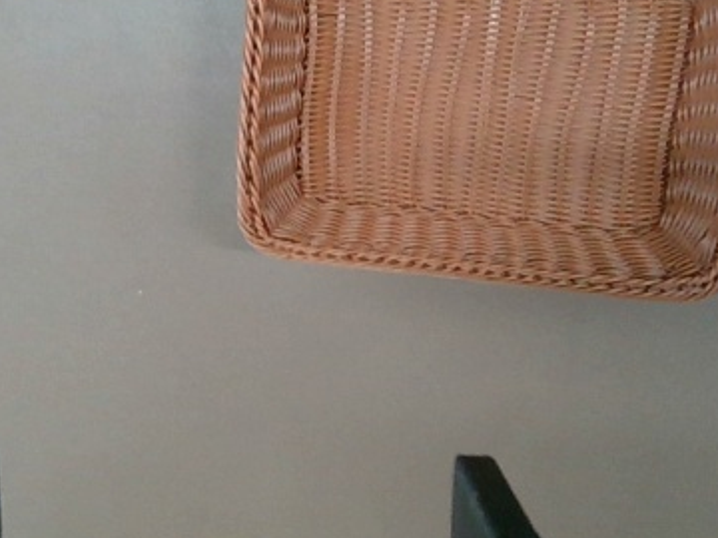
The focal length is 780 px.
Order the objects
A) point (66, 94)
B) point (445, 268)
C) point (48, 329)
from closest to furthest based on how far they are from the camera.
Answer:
point (445, 268) → point (66, 94) → point (48, 329)

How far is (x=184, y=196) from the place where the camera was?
0.617 m

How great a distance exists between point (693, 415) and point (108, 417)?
0.481 meters

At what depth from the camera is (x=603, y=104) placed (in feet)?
1.895

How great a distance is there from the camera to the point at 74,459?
684 millimetres

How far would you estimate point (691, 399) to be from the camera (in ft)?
2.104

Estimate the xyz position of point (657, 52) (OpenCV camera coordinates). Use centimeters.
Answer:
(21.2, -15.6, 56.6)

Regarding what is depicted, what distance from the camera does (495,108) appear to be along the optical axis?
582mm

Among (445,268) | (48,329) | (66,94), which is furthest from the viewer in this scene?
(48,329)

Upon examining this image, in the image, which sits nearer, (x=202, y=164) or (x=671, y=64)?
(x=671, y=64)

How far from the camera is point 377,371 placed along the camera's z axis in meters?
0.648

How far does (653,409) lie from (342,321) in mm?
253

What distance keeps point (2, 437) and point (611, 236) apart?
1.791 ft

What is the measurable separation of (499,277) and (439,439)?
17.2 centimetres

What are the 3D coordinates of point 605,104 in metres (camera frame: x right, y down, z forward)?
(0.179, -0.121, 0.577)

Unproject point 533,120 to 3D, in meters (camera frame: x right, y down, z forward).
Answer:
(0.129, -0.111, 0.583)

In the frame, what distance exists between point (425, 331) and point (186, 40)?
11.82 inches

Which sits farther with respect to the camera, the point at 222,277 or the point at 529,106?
the point at 222,277

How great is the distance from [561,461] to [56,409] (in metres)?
0.431

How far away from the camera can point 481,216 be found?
23.78 inches

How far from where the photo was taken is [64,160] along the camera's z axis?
614mm

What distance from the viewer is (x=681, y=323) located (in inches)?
24.65
